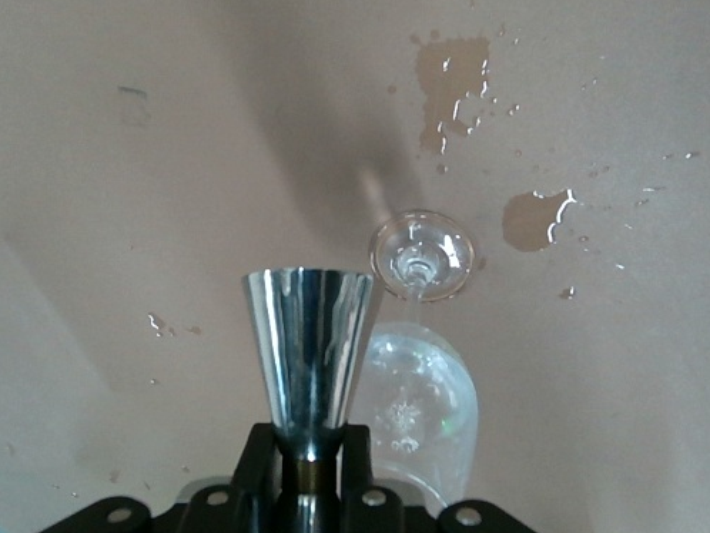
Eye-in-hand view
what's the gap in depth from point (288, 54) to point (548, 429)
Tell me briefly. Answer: Estimated 0.107 m.
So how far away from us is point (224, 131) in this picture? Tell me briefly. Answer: Its depth is about 0.352 m.
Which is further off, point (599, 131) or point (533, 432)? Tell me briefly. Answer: I think point (533, 432).
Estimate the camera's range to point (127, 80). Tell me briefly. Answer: 0.347 m or so.
